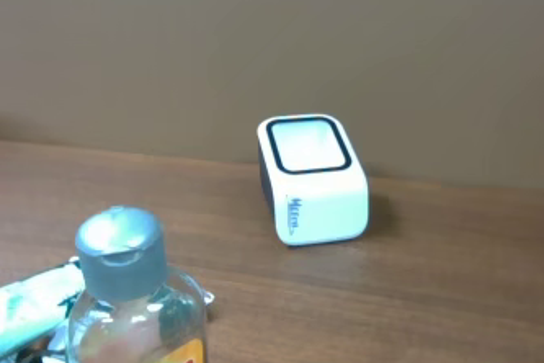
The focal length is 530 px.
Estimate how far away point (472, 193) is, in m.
0.598
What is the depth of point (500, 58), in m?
0.547
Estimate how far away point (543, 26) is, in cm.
52.4
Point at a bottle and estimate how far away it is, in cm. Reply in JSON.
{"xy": [138, 358], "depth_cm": 19.9}
